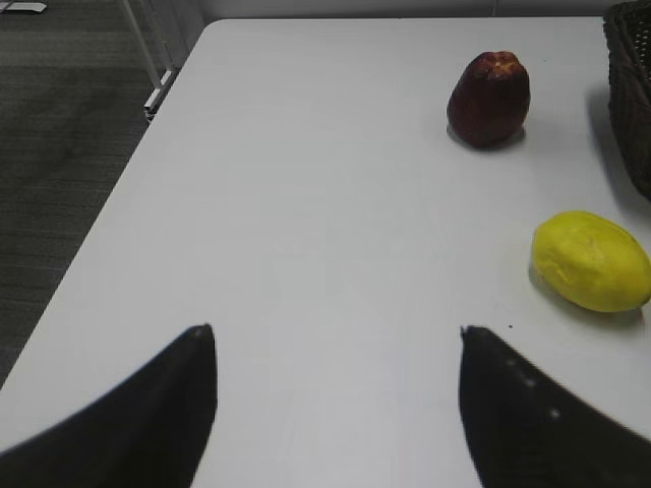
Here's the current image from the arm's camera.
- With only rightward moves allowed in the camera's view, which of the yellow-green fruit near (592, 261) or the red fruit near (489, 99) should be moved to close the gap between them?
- The red fruit.
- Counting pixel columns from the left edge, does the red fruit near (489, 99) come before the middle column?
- No.
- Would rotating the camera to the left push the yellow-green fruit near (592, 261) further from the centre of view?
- Yes.
